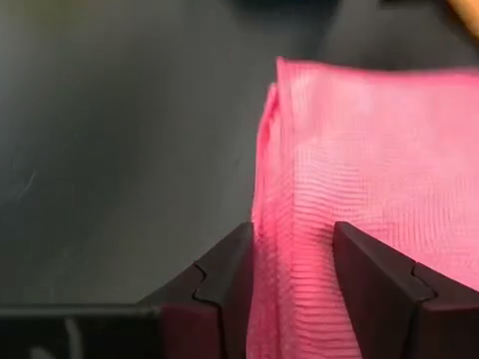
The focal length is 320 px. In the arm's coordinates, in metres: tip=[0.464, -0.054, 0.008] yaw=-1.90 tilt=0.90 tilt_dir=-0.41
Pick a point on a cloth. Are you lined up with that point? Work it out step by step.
Cloth: pixel (433, 156)
Where the gripper would land if lowered straight down: (296, 239)
Error right in the picture: about 0.059 m
Error up in the picture: about 0.037 m
Picture right, in the arm's axes = (cos(yaw), sin(yaw)) = (cos(-1.90), sin(-1.90)) = (-0.323, -0.946)
Picture up, in the arm's axes = (-sin(yaw), cos(yaw)) = (0.946, -0.323)
Move = error right * picture right + error up * picture up = 0.059 * (-0.323, -0.946) + 0.037 * (0.946, -0.323) = (0.016, -0.068) m
Target = tip + move = (0.464, -0.054) + (0.016, -0.068) = (0.480, -0.122) m
Distance to move = sqrt(0.016^2 + (-0.068)^2) = 0.070 m
Lined up (within 0.02 m)? 0.070 >= 0.02, so no
